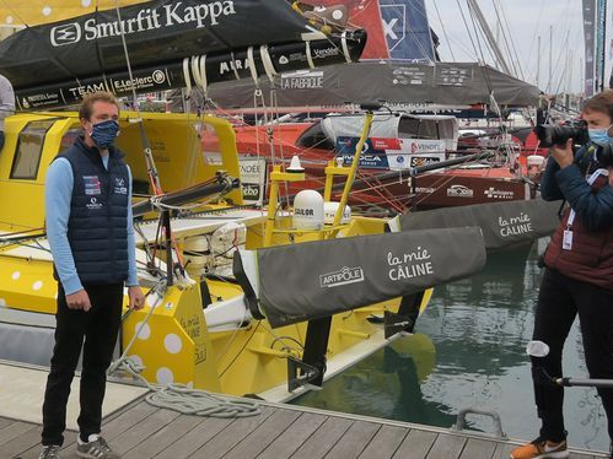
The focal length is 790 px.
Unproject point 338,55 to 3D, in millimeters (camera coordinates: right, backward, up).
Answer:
(246, -6057, 1337)

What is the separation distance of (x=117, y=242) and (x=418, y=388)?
518 centimetres

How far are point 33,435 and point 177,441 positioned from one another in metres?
0.76

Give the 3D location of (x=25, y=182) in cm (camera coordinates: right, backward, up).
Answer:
(-234, -667, 39)

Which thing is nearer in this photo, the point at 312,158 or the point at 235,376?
the point at 235,376

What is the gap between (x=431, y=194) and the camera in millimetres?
14748

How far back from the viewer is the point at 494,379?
841 cm

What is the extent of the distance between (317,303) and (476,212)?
335 centimetres

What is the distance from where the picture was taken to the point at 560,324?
3823 millimetres

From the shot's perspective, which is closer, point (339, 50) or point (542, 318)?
point (542, 318)

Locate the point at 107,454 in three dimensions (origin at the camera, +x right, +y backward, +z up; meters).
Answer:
(-0.96, -3.86, -1.09)

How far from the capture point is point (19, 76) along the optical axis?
23.0 feet

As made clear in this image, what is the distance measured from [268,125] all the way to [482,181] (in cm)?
731

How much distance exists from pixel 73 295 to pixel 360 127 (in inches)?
544

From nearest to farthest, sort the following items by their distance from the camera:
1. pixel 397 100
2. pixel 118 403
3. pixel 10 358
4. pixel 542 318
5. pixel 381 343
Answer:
pixel 542 318
pixel 118 403
pixel 10 358
pixel 381 343
pixel 397 100

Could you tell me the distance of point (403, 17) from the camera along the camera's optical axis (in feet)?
47.1

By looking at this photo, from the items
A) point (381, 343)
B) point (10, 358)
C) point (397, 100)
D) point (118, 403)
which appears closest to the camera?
point (118, 403)

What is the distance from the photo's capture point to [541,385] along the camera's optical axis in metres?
3.88

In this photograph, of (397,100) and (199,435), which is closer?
(199,435)

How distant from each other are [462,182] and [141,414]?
10.9 m

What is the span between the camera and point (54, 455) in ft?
12.4

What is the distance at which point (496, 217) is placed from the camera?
27.1ft

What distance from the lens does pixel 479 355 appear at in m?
9.35
